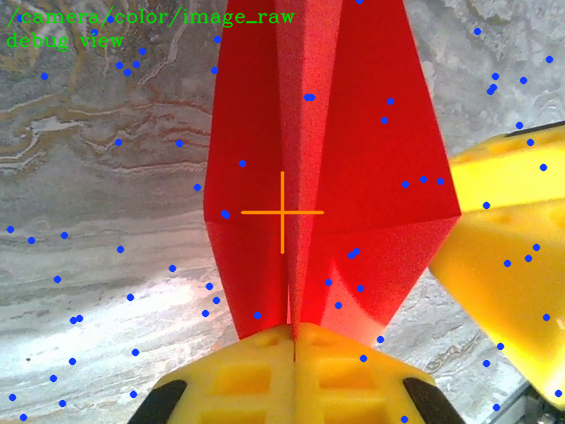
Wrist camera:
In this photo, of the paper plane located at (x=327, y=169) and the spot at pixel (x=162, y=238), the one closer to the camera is the paper plane located at (x=327, y=169).
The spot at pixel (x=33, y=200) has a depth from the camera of 9 cm.
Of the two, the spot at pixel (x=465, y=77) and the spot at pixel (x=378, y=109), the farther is the spot at pixel (x=465, y=77).
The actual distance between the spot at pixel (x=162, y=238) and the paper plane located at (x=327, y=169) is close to 6 cm.
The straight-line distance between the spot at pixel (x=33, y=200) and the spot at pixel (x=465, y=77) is 18 cm.
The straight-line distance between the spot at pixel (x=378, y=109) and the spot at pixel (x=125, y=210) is 8 cm.
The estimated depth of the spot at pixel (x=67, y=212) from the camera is 10 cm.
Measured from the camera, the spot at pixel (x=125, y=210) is 10 cm away.
